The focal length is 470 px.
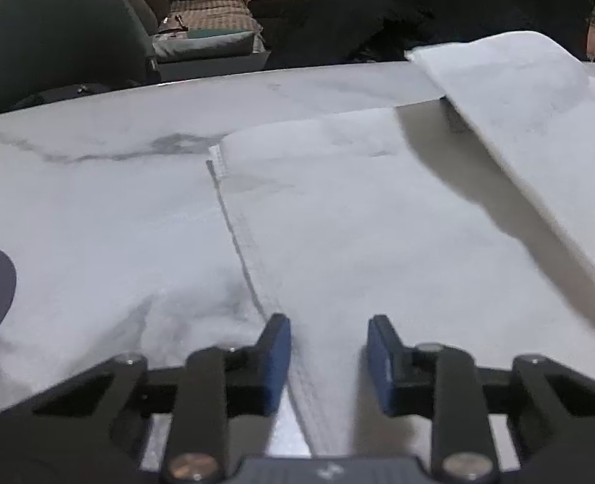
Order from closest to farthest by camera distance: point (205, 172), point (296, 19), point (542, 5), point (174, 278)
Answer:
point (174, 278)
point (205, 172)
point (296, 19)
point (542, 5)

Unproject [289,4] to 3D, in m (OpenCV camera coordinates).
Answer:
(-0.074, -1.529, 2.742)

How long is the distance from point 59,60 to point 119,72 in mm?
154

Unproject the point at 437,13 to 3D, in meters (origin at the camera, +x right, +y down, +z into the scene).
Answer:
(0.282, -0.466, 0.840)

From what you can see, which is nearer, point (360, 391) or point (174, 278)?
point (360, 391)

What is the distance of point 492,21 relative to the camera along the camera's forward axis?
2.813ft

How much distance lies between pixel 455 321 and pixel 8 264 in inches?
8.67

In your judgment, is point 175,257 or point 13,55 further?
point 13,55

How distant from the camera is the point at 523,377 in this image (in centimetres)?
8.7

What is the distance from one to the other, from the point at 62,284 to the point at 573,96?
0.329 metres

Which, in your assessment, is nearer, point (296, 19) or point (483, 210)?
point (483, 210)

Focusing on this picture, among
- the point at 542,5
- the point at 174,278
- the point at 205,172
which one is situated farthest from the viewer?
the point at 542,5

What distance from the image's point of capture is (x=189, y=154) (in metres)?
0.303

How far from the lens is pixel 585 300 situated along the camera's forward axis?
0.186 m

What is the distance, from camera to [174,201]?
0.259 metres

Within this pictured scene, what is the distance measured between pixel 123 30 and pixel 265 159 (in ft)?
2.549

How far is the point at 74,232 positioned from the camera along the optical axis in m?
0.235

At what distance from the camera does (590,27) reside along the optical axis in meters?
2.244

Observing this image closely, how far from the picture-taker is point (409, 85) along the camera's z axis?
0.402m

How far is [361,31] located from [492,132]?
0.549 m

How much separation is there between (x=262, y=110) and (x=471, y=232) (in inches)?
7.87

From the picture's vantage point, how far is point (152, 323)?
0.187m

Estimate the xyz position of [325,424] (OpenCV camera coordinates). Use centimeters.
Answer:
(0.9, 6.3, 15.1)
